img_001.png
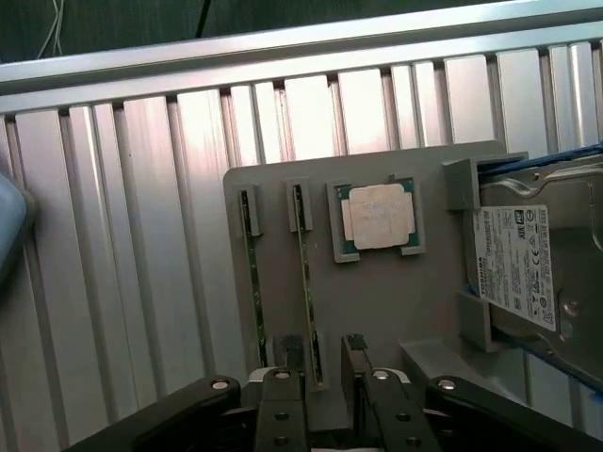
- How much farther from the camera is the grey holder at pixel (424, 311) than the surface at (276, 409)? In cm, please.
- 18.8 centimeters
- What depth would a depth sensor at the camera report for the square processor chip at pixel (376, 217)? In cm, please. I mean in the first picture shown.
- 25.7 centimeters
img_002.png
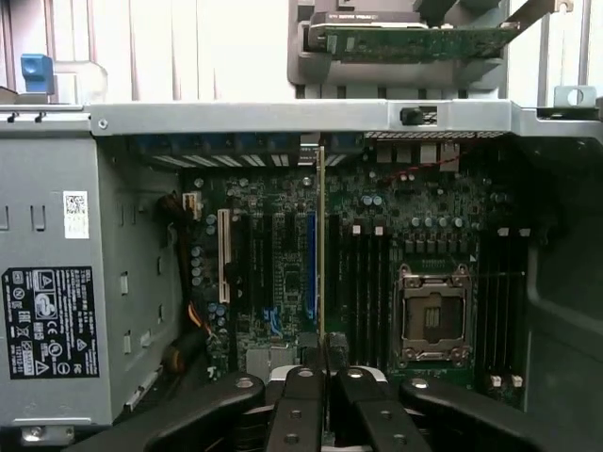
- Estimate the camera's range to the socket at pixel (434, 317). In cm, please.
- 35.6 centimeters
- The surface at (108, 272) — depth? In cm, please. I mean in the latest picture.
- 21.3 centimeters
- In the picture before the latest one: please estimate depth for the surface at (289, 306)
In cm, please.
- 27.3 centimeters
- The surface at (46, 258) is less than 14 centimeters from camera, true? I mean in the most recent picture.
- no
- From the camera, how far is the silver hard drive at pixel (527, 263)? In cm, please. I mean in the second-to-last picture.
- 19.3 centimeters
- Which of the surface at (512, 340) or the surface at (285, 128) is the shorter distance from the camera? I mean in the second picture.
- the surface at (285, 128)
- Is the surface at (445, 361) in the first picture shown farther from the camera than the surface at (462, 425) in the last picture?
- yes
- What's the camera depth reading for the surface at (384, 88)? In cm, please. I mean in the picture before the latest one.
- 27.8 centimeters
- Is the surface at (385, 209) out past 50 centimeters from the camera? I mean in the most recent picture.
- no
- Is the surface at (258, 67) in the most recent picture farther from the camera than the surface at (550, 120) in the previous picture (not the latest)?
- yes
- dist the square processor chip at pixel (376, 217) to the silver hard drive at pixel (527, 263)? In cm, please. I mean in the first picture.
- 9.6 centimeters
